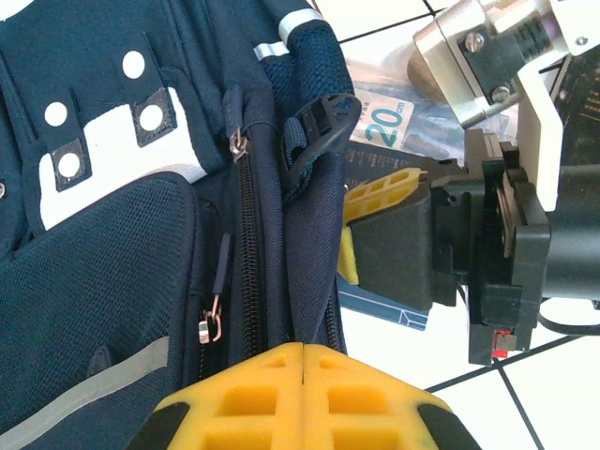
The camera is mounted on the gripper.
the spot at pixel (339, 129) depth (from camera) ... 5 in
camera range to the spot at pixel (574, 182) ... 6 in
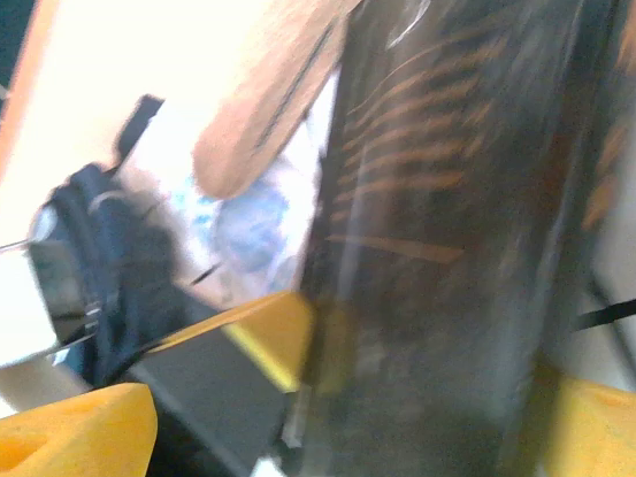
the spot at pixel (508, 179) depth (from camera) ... 4 in
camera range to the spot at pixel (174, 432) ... 6 in
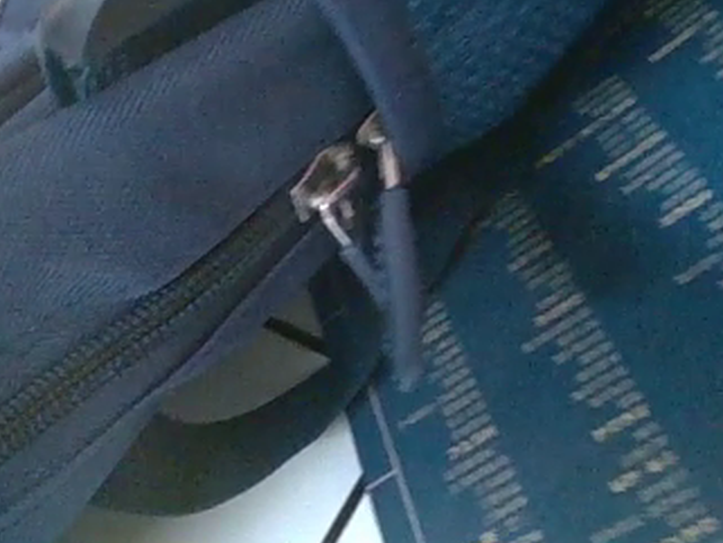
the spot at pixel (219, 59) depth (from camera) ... 5 in
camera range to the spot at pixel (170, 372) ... 6 in
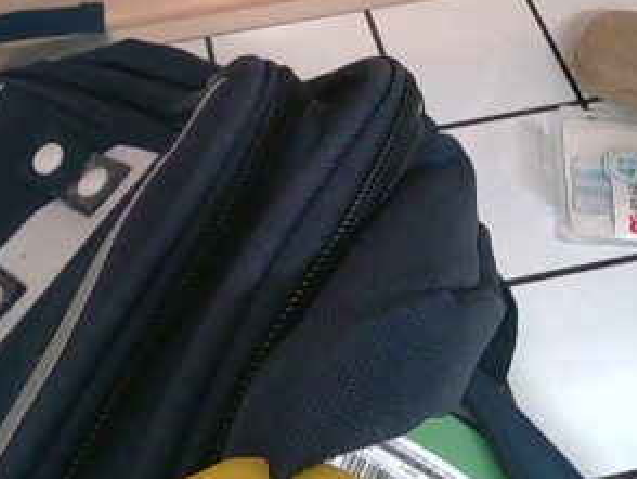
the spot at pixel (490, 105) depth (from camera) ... 19 in
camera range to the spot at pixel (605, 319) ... 17 in
